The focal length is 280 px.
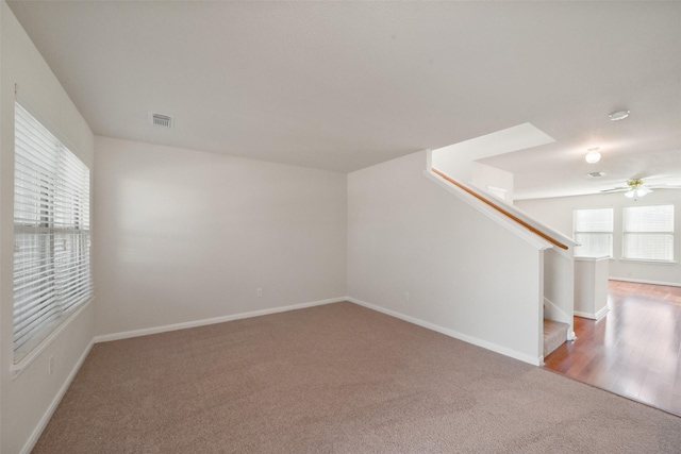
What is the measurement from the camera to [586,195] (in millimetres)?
8258

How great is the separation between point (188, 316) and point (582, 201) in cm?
1062

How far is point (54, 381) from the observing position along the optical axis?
2039 mm

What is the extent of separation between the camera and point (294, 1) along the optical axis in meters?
1.38

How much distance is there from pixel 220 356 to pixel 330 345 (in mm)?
1173

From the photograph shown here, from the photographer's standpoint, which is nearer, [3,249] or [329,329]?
[3,249]

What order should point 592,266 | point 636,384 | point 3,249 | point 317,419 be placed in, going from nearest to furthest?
point 3,249 < point 317,419 < point 636,384 < point 592,266

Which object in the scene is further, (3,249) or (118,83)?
(118,83)

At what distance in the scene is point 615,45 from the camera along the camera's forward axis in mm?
1687

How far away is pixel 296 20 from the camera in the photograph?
4.94ft

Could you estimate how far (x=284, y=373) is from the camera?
8.39ft

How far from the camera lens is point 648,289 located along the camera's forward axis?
6418 millimetres

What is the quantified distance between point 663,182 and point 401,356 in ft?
25.8

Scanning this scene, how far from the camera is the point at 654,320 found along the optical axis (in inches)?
164

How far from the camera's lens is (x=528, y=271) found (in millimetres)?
2863

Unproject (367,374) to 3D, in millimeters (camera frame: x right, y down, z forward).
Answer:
(248, 1353, 2537)

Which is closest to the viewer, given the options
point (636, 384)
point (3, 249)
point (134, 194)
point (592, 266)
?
point (3, 249)

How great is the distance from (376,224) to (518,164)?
2.67 m

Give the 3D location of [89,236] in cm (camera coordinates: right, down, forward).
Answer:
(-273, 10, 302)

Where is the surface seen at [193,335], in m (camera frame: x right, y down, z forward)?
(-1.84, 1.36, 3.47)

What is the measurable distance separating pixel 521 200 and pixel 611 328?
277 inches

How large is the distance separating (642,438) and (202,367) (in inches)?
133

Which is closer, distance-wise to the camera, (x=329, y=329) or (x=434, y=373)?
(x=434, y=373)
